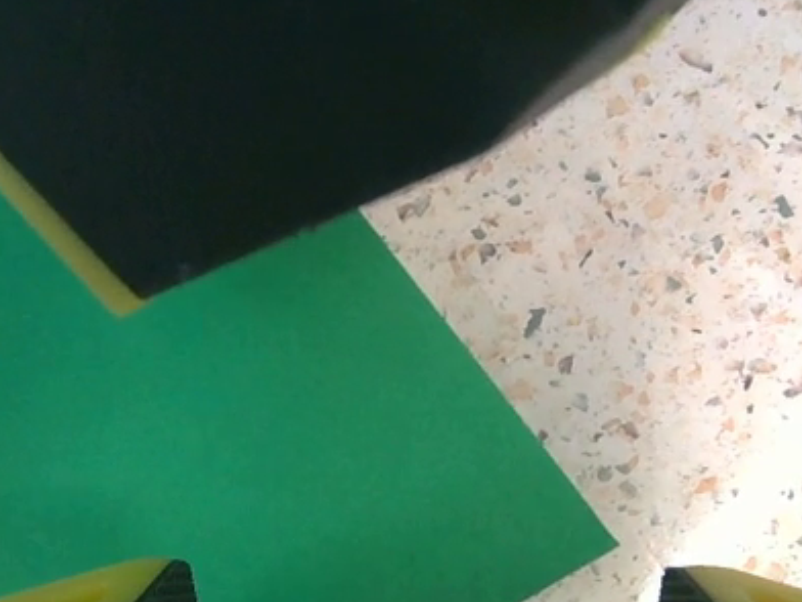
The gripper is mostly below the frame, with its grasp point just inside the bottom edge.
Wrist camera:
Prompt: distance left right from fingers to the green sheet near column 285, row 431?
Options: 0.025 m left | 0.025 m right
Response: 0.025 m left

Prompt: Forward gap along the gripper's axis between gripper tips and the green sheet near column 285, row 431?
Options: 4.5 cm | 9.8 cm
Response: 4.5 cm

